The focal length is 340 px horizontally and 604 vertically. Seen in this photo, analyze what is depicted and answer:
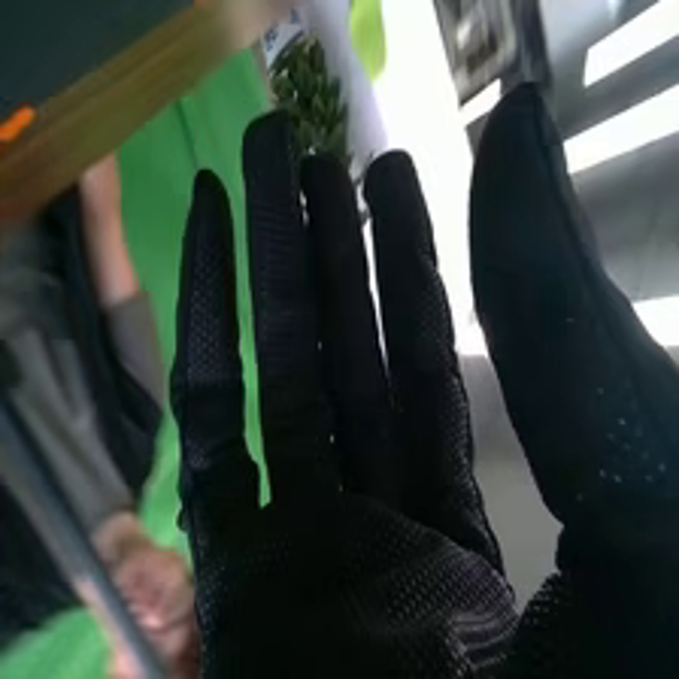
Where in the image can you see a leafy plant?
(310, 98)

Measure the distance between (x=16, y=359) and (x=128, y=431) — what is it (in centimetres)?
19.1

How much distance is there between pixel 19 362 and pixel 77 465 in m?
0.143

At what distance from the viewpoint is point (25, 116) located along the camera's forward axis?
0.237m

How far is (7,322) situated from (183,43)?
1.673ft

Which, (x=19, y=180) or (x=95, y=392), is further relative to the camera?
(x=95, y=392)

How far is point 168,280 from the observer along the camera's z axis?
1181 millimetres

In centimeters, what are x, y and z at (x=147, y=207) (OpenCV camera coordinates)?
(-64.1, -23.9, 111.5)

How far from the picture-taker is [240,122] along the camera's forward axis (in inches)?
53.15

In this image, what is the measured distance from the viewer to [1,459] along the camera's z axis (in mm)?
600

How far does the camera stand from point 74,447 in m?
0.663

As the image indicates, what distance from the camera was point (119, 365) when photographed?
0.704 meters

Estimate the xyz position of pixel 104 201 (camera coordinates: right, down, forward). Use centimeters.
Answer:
(-46.4, -14.9, 66.1)

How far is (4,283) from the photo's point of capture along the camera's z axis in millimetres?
575

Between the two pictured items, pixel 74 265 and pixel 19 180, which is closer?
pixel 19 180

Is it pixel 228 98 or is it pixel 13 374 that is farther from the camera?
pixel 228 98

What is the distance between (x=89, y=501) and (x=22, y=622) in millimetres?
150

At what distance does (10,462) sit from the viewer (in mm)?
609
